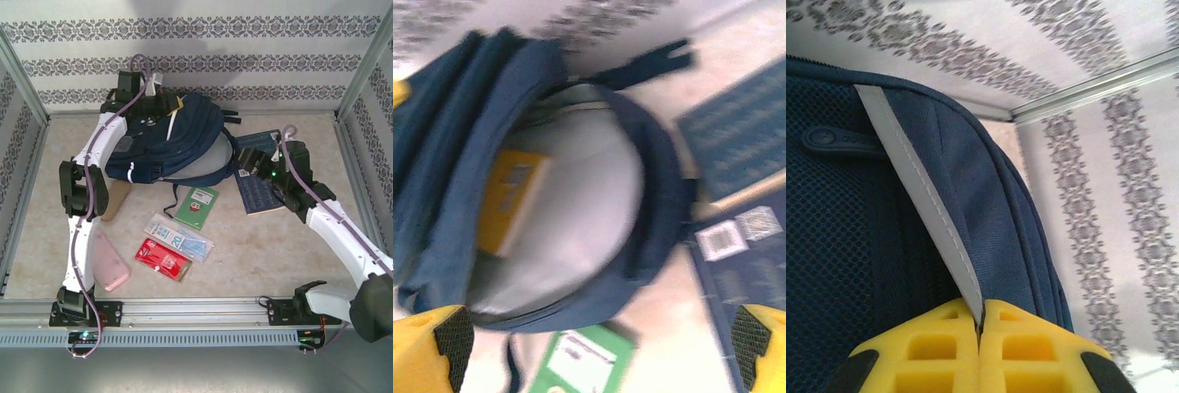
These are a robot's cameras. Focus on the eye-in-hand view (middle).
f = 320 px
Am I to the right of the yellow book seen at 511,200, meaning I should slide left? Yes.
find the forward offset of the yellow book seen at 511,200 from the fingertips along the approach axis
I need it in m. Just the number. 0.289
